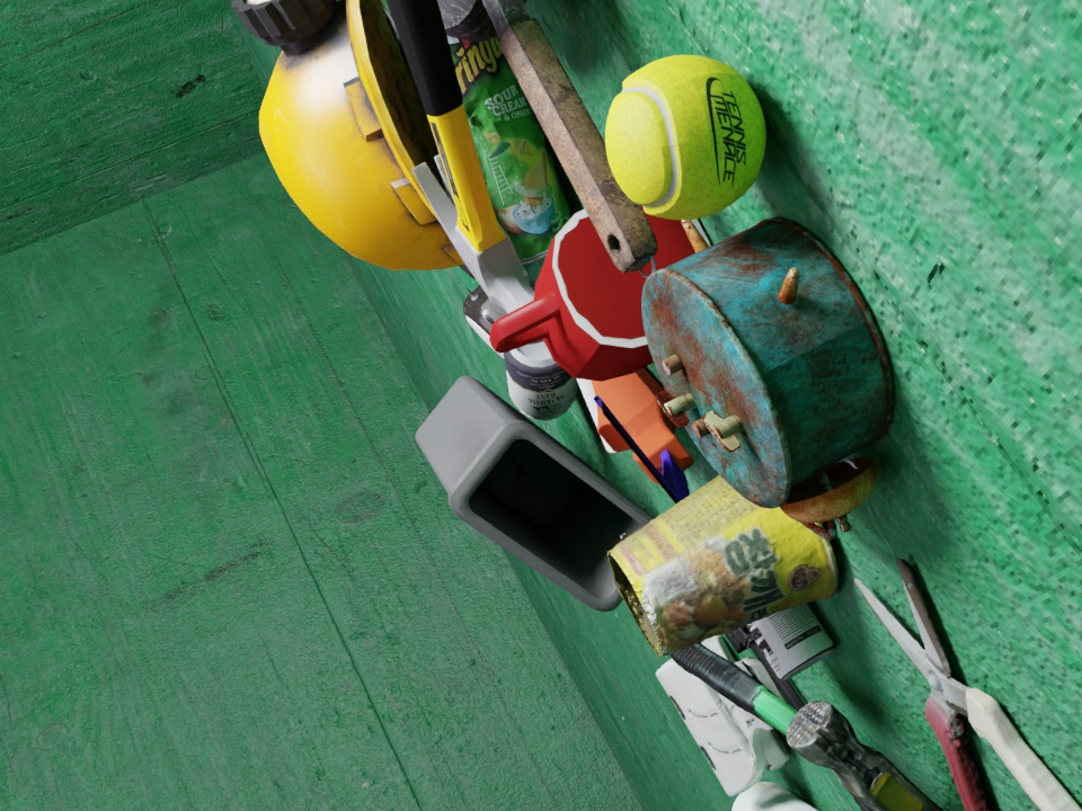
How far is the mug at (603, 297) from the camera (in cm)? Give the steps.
Endpoints: (652, 216), (589, 379)
True size ≈ 9.6 cm
Size in pixels = √((652 - 589)² + (379 - 216)²) = 175 px
Focal length ≈ 1030 px
Depth = focal length · true size / size in pixels = 1030 · 9.6 / 175 = 56.5 cm
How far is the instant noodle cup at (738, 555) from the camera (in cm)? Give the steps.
Endpoints: (630, 610), (829, 540)
True size ≈ 12.2 cm
Size in pixels = √((829 - 630)² + (610 - 540)²) = 211 px
Depth = focal length · true size / size in pixels = 1030 · 12.2 / 211 = 59.6 cm
